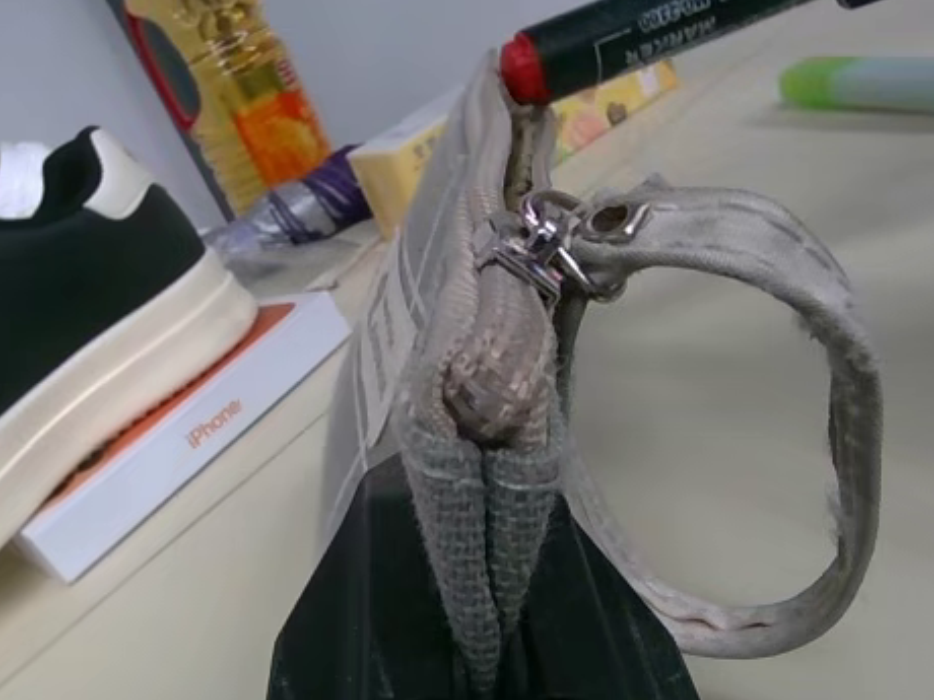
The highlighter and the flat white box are 33 cm apart.
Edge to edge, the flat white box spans 3 cm.
